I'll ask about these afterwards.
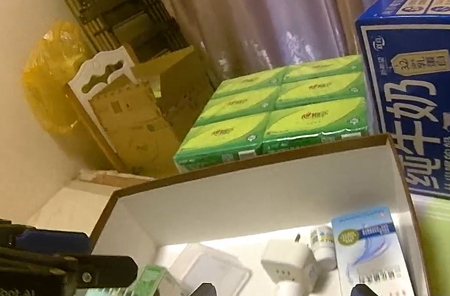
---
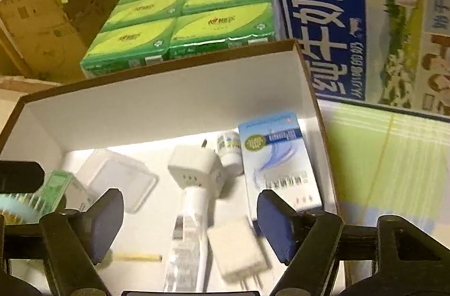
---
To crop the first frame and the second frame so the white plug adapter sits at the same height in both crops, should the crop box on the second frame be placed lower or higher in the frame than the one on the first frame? higher
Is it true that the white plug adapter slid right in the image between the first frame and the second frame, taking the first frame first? no
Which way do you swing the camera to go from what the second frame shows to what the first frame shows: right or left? left
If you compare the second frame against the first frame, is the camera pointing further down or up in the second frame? down
